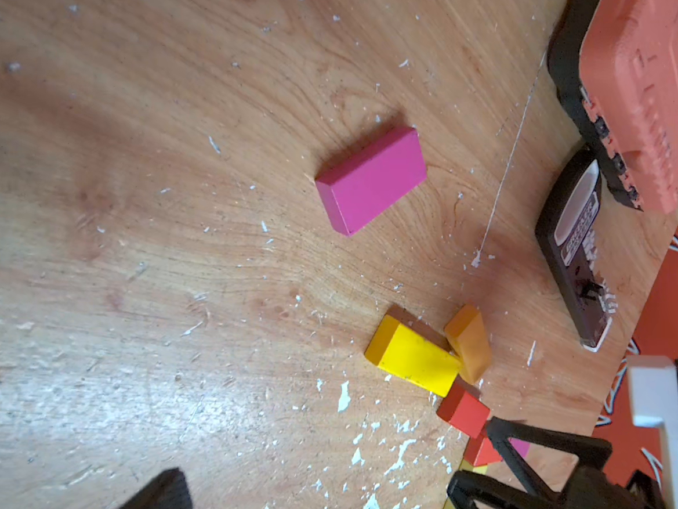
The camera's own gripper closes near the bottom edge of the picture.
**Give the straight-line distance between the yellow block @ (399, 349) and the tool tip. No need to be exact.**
Close to 15 cm.

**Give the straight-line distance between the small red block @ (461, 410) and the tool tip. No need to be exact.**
Close to 25 cm.

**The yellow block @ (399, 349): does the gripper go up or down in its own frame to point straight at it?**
It's down in the gripper's frame.

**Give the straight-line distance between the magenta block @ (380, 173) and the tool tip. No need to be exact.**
Close to 14 cm.

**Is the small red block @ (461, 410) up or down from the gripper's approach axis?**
You'd move down.

